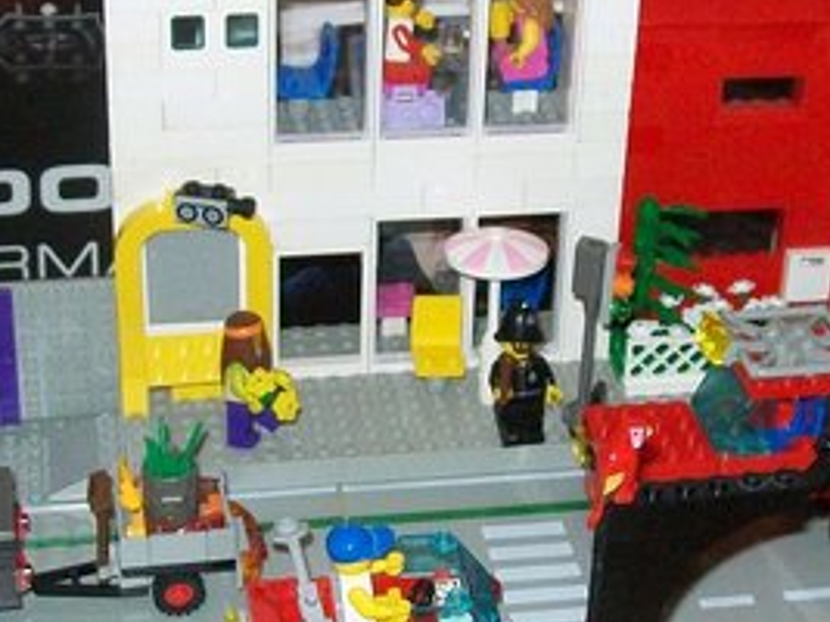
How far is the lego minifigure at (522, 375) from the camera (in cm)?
63.9
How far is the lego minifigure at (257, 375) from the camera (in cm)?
64.2
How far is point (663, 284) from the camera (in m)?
0.668
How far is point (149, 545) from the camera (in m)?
0.568
